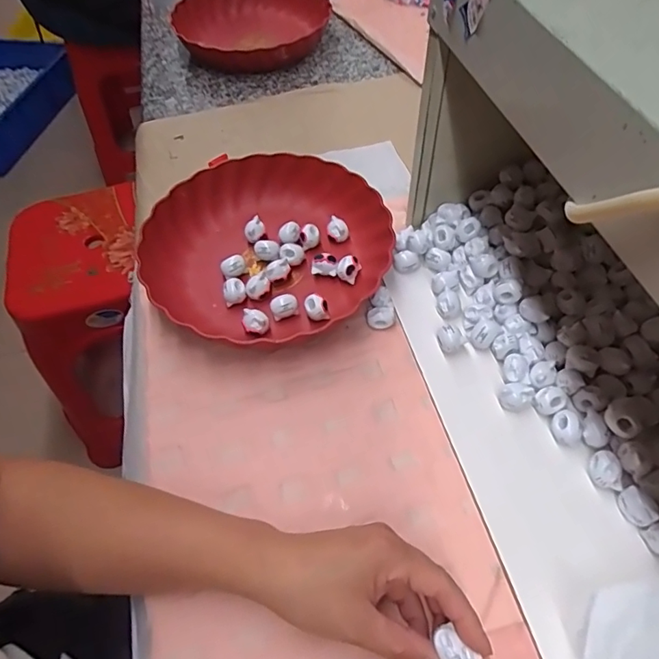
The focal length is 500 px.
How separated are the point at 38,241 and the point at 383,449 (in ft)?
2.76

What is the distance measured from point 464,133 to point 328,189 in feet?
0.56

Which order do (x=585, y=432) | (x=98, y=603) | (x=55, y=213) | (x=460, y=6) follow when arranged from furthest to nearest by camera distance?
(x=55, y=213)
(x=98, y=603)
(x=585, y=432)
(x=460, y=6)

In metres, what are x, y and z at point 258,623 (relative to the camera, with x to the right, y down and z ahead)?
(-0.049, 0.203, 0.355)

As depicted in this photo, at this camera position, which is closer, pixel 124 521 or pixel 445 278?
pixel 124 521

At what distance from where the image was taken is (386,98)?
0.73 m

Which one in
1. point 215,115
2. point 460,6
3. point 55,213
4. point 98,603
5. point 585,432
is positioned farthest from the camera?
point 55,213

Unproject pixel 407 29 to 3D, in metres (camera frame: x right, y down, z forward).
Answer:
(0.144, -0.553, 0.892)

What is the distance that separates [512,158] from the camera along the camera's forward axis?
1.529 ft

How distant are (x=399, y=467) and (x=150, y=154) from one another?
520 millimetres

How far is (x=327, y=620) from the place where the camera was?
0.30 meters

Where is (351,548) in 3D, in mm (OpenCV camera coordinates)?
(14, 135, 314)

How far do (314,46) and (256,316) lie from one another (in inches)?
20.65

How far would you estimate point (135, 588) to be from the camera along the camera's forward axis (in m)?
0.34

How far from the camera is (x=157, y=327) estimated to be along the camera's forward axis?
19.21 inches

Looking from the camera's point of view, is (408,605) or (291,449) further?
(291,449)

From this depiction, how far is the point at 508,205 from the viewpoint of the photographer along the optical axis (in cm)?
47.5

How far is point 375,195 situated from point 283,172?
4.59 inches

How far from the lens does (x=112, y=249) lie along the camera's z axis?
0.90 m

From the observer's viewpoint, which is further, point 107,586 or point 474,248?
point 474,248

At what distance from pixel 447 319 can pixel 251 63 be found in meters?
0.53

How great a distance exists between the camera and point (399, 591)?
341 mm

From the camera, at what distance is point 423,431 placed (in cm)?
41.6
